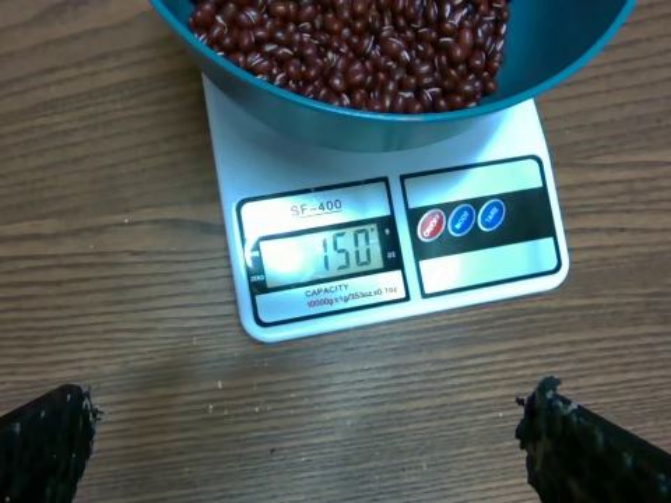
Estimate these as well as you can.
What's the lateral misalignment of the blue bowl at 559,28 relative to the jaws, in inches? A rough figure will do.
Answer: right by 3 inches
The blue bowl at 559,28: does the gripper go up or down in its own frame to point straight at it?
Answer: up
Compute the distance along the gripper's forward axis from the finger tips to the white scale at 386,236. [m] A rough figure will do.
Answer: 0.11 meters
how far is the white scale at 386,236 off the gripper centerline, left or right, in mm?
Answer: right by 32 millimeters
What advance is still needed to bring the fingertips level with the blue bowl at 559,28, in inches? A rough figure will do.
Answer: 4 inches
